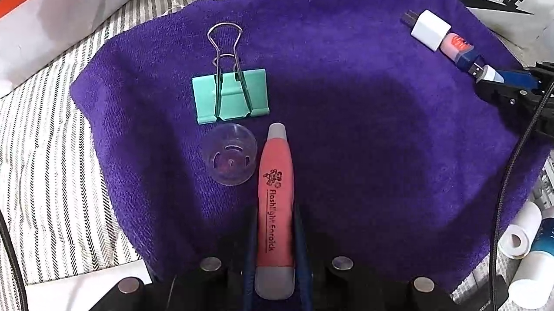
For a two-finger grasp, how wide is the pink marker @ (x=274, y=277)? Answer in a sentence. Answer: The breadth of the pink marker @ (x=274, y=277) is about 1.5 centimetres.
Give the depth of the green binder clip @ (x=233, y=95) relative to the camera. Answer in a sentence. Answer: Measured from the camera, the green binder clip @ (x=233, y=95) is 14.4 centimetres away.
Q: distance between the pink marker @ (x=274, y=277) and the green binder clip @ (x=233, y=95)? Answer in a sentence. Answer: In the real scene, the pink marker @ (x=274, y=277) and the green binder clip @ (x=233, y=95) are separated by 9.6 centimetres, point to point.
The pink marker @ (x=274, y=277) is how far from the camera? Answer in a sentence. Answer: Looking through the camera, the pink marker @ (x=274, y=277) is about 10.3 centimetres away.
